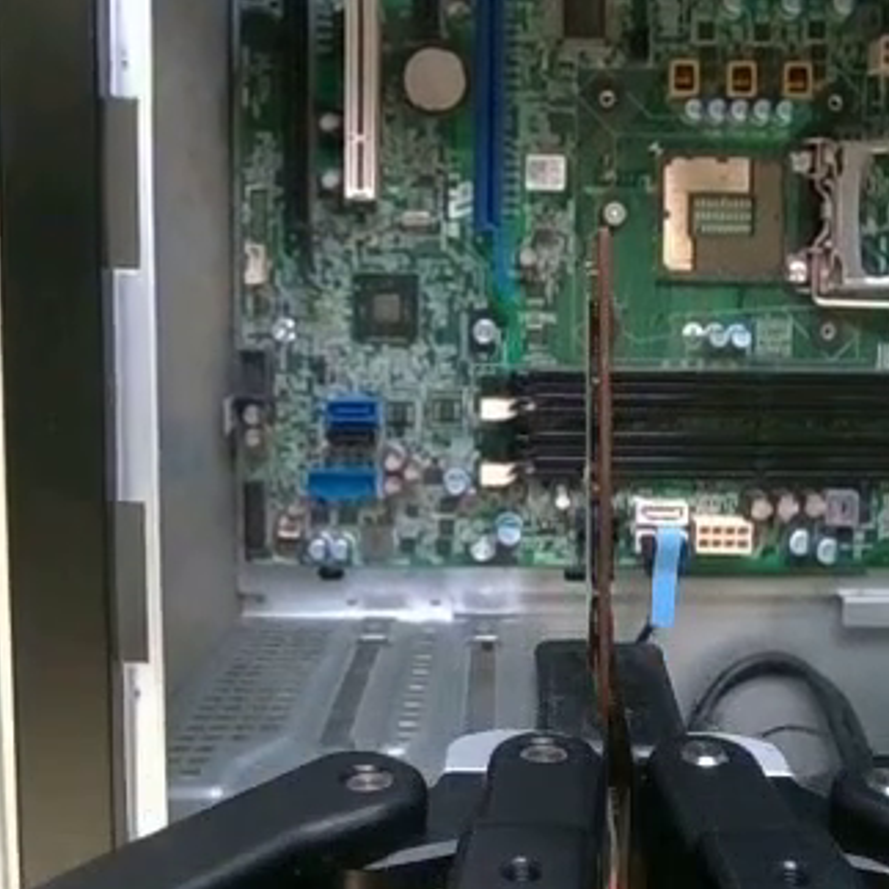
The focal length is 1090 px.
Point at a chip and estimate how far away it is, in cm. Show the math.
Pixel: (389, 298)
Endpoints: (386, 273), (386, 342)
Size in pixels = 342 - 273 = 69 px
Actual size ~ 2.3 cm
Depth = focal length * actual size / size in pixels = 1090 * 2.3 / 69 = 36.3 cm
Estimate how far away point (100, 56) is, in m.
0.199
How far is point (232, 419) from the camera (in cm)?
34.9
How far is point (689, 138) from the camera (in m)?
0.355
